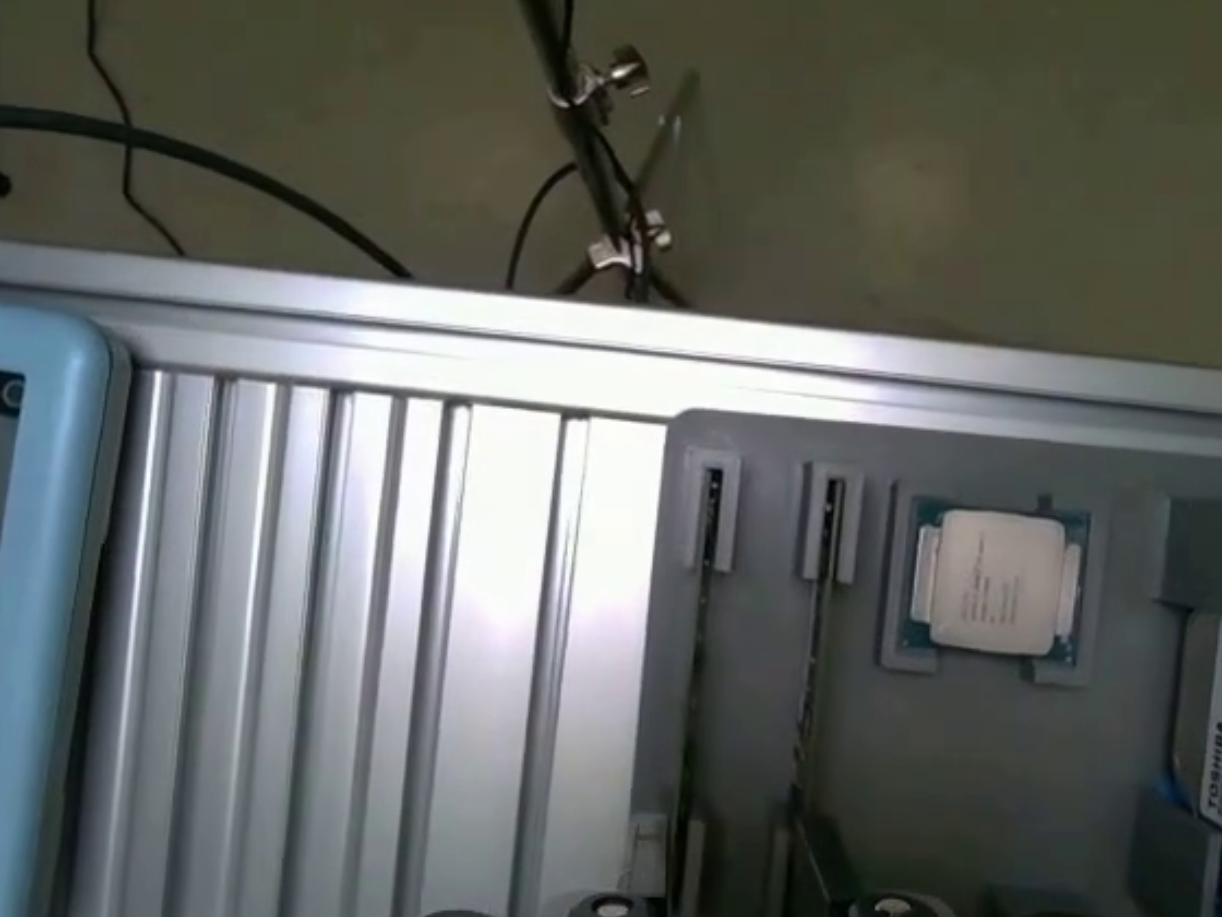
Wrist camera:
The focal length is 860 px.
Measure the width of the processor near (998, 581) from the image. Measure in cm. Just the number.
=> 5.1
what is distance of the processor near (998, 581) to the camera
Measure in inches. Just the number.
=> 10.2
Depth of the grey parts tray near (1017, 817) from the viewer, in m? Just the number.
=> 0.274
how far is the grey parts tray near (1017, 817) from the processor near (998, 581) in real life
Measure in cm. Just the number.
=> 7.9
